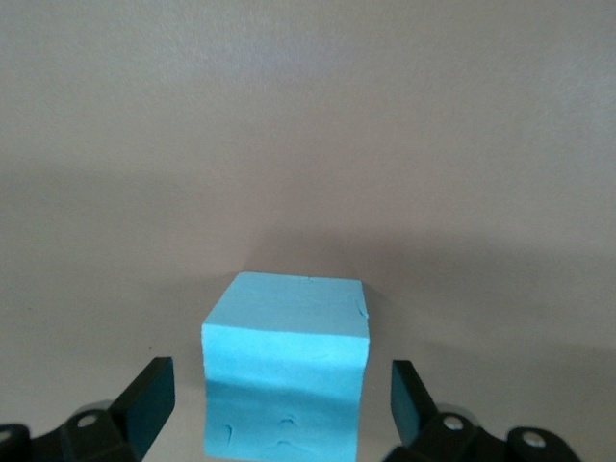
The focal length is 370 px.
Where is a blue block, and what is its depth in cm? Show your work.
Pixel: (285, 339)
Opposite edges: (204, 363), (363, 373)
Apparent size = √((363 − 204)² + (373 − 363)²) = 159 px
True size ≈ 5.7 cm
Depth = focal length × true size / apparent size = 370 × 5.7 / 159 = 13.3 cm
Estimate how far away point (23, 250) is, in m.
0.20
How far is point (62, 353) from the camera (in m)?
0.21
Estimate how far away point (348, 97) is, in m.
0.17
